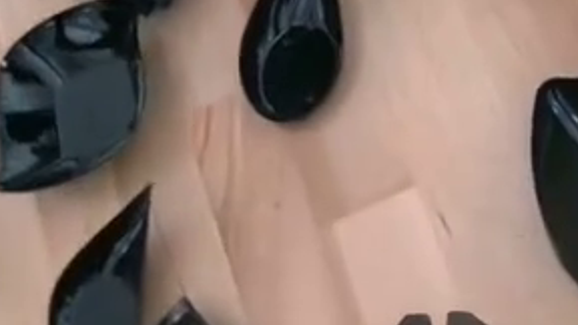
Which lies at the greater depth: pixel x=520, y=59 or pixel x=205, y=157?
pixel x=205, y=157
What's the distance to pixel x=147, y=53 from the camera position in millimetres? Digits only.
345
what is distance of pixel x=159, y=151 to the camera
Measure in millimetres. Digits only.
328
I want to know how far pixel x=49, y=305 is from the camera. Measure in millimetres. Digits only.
319
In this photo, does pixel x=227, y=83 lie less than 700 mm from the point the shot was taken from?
Yep.
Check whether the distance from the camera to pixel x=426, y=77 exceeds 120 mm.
Yep.
